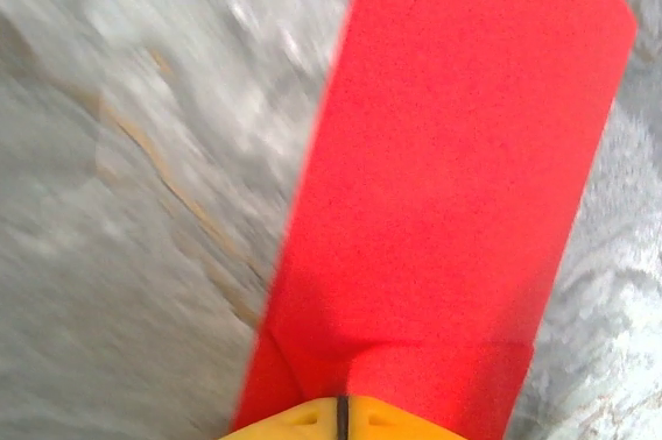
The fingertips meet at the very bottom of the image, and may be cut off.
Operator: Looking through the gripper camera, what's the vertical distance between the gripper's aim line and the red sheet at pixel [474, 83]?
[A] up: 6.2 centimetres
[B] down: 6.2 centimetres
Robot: [A] up: 6.2 centimetres
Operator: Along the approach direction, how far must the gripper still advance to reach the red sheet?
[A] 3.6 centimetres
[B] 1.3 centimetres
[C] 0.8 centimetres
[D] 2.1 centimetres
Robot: [A] 3.6 centimetres
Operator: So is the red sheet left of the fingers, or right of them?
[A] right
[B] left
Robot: [A] right
